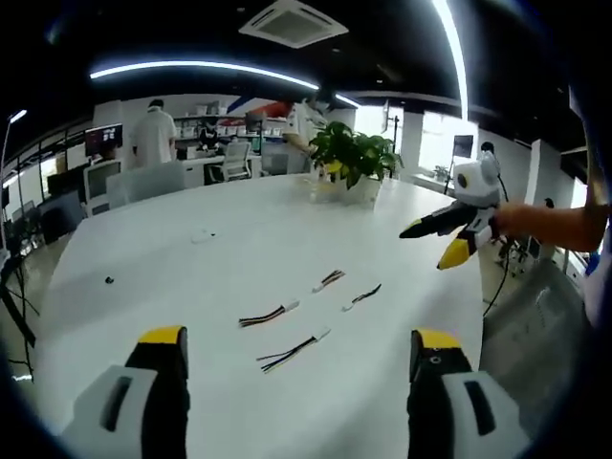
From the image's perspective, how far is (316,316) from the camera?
0.866 ft

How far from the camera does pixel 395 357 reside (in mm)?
200

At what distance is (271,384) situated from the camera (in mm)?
167

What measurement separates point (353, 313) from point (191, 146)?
597.1cm

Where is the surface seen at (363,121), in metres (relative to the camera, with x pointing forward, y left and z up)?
(5.188, -1.781, 3.432)

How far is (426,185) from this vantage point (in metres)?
2.947

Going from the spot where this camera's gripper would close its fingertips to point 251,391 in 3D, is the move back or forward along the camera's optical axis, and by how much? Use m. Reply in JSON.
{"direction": "forward", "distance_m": 0.031}

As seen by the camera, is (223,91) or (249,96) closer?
(223,91)

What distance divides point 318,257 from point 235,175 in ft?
10.971

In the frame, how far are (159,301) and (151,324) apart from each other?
49mm

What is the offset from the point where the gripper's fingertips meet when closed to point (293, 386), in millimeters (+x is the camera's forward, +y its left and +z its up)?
(43, 9, -105)

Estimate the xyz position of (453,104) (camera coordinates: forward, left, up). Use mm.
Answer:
(3088, -3631, 3203)

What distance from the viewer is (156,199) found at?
2.407 ft

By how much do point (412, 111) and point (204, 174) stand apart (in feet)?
17.490

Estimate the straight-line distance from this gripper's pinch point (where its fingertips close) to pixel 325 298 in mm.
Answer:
184

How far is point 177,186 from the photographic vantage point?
0.866 metres

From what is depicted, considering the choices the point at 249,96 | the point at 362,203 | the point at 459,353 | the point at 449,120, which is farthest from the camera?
the point at 249,96

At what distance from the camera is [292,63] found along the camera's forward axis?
11.391ft

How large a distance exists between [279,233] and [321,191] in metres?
0.359

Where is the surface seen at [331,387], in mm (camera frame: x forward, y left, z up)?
(167, -28, -158)

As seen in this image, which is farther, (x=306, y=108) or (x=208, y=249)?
(x=306, y=108)

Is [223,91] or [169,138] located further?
[223,91]

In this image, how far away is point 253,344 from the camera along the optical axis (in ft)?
0.696

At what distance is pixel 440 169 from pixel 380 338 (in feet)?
14.118

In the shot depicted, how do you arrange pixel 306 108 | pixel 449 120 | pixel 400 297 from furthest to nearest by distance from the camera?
pixel 449 120 → pixel 306 108 → pixel 400 297

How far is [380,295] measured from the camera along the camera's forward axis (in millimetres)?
310

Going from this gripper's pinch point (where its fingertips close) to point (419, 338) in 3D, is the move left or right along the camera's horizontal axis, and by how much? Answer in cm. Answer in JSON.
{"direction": "right", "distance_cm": 6.4}
